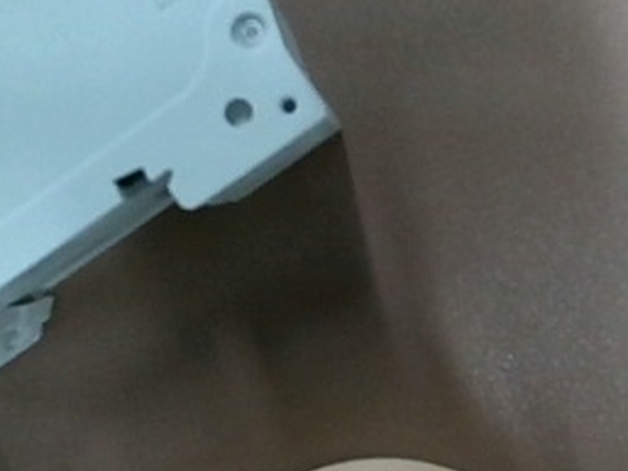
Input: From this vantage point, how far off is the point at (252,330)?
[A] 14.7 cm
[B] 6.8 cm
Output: [A] 14.7 cm
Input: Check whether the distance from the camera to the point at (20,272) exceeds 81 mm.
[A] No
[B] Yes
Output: [B] Yes
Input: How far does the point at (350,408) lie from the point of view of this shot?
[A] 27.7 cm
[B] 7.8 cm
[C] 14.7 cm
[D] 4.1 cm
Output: [C] 14.7 cm
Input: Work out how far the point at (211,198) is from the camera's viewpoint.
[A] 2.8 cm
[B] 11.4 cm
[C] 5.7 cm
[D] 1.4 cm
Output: [B] 11.4 cm
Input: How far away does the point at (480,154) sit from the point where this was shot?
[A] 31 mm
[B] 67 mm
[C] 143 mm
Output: [C] 143 mm
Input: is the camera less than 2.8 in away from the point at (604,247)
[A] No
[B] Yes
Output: [A] No
